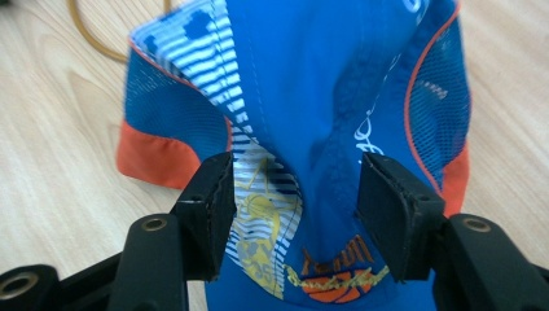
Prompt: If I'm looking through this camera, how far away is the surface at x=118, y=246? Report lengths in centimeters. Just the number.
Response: 18.3

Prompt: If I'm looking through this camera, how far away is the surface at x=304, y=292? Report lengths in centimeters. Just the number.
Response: 12.7

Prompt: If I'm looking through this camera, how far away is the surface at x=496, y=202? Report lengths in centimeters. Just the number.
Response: 17.5

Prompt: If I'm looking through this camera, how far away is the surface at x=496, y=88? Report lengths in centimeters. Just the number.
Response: 19.0

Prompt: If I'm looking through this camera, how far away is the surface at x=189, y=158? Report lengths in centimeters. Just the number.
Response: 16.0

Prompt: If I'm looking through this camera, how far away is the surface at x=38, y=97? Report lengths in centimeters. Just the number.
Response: 20.9

